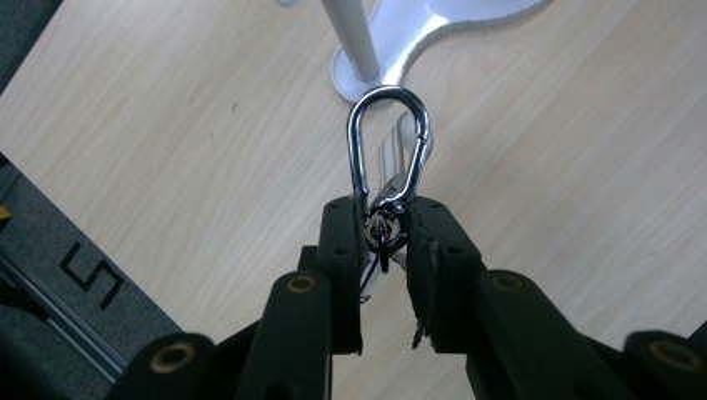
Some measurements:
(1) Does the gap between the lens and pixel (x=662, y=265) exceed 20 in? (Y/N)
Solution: N
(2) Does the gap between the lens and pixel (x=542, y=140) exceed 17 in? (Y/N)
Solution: N
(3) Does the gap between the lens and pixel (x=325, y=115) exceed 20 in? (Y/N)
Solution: N
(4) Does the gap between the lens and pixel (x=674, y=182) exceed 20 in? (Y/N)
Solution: N
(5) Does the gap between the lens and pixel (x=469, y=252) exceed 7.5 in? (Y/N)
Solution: N
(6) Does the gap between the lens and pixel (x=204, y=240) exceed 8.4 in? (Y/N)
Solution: Y
